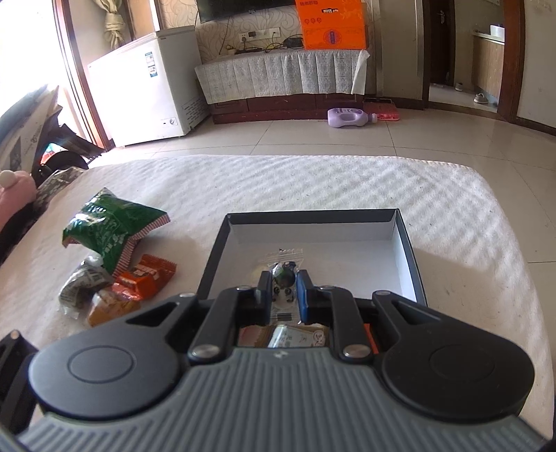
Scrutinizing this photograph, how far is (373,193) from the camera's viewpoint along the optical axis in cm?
31.9

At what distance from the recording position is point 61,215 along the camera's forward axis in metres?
0.407

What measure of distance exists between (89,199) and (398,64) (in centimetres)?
208.9

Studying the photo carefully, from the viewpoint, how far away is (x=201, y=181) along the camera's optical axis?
0.400 metres

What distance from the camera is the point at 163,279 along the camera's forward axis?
24.5cm

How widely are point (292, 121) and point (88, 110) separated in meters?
1.906

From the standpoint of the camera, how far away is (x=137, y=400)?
0.036 m

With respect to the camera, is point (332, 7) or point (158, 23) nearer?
point (332, 7)

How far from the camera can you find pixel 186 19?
66.88 inches

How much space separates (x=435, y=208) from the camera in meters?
0.280

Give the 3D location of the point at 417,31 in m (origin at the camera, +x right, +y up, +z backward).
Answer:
(1.013, 1.376, -1.371)

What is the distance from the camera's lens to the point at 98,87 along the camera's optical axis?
5.254 ft

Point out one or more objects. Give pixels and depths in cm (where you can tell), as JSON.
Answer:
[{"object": "small clear-wrapped candy", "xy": [285, 274]}, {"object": "crumpled green bag", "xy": [111, 226], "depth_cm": 25.2}, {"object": "orange packet", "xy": [149, 276], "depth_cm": 23.3}, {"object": "purple bottle", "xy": [349, 118], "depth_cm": 154.5}, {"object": "grey-patterned packet", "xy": [83, 284], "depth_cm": 21.8}, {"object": "white textured cloth", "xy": [312, 194], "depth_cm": 33.3}]

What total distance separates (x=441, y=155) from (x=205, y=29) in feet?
6.818

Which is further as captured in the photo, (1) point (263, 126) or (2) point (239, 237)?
(1) point (263, 126)

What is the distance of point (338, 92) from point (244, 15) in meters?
1.061

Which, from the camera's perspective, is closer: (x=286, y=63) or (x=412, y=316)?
(x=412, y=316)

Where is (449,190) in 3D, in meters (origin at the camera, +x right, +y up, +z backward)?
(0.229, 0.033, -0.301)
